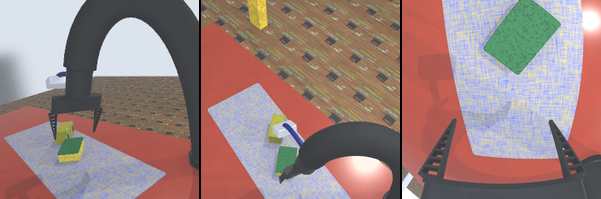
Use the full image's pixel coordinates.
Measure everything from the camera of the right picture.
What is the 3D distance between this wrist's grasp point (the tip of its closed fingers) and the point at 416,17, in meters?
0.24

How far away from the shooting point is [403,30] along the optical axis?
0.639 ft

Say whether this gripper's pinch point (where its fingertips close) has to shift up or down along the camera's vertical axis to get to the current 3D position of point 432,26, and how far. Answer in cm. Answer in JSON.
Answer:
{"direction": "up", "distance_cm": 15.3}

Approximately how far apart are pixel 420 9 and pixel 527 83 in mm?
238

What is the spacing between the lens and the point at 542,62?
196 millimetres

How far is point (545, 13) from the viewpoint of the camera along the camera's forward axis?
0.14 m

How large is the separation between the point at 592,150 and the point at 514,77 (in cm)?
26.6

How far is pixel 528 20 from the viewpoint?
0.478 feet

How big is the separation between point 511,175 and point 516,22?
0.37 meters

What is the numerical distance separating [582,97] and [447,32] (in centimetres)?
25.9

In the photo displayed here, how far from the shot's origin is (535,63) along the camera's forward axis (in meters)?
0.20

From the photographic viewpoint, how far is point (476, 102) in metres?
0.24

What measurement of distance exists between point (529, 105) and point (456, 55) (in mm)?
153

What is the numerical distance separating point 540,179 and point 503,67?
33.1cm

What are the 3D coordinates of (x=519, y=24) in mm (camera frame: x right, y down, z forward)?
(23, -94, 150)

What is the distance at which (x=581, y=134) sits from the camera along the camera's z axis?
246mm

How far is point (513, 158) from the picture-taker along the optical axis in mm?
303

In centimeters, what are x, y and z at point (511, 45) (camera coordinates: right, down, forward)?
(1.4, -6.9, 16.4)

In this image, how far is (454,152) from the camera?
330 millimetres

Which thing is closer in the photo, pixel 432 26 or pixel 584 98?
pixel 432 26

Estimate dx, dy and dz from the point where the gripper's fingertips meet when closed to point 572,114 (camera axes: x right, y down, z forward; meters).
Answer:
(0.131, 0.004, 0.086)

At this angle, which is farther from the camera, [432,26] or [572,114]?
[572,114]

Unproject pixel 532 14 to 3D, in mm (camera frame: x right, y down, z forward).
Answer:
(41, -106, 141)

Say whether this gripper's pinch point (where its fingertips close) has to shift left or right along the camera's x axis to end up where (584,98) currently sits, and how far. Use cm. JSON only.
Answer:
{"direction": "right", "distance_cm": 14.8}
